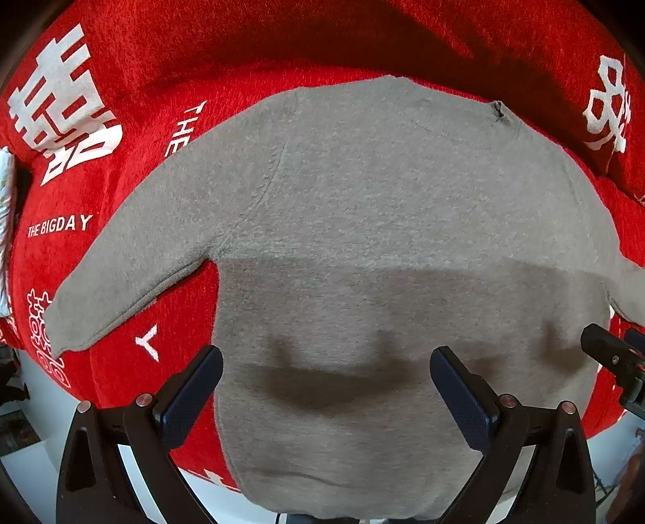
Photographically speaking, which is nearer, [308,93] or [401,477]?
[401,477]

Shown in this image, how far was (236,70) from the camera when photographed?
0.696 feet

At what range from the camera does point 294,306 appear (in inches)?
6.71

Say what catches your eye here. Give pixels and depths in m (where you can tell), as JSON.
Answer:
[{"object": "red blanket", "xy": [121, 81]}, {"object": "white floor", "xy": [37, 464]}, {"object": "small grey knit sweater", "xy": [362, 225], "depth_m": 0.178}]

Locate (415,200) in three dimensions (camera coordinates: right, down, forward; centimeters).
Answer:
(7.1, -5.6, 17.9)

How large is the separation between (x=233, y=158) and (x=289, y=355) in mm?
173

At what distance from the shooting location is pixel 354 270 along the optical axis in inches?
6.80

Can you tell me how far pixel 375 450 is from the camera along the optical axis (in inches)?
5.90

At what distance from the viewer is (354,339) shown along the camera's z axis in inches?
6.47

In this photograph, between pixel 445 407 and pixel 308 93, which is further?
pixel 308 93

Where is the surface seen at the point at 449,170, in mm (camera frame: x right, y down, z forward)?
(109, -88, 183)

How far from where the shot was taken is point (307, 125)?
0.642 feet

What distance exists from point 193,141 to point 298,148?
12.1 centimetres

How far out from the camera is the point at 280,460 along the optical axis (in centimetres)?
15.2

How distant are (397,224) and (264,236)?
99mm

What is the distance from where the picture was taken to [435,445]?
147 millimetres

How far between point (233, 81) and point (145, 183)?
163 millimetres
